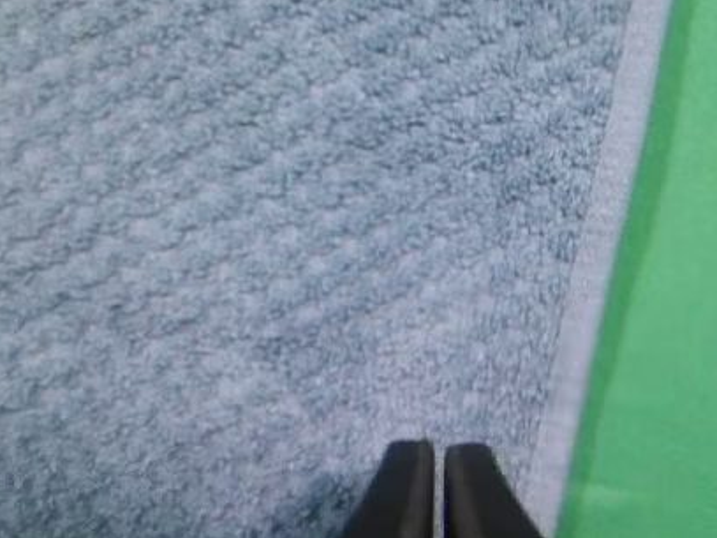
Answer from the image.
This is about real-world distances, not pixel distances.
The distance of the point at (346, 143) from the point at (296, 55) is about 0.8 inches.
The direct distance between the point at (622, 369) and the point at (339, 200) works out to 2.6 inches.
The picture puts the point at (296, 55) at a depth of 6.9 inches.
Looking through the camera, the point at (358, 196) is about 6.8 inches away.
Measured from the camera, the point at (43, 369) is 7.3 inches away.
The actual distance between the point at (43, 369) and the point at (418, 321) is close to 3.0 inches.
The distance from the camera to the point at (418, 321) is 6.8 inches.
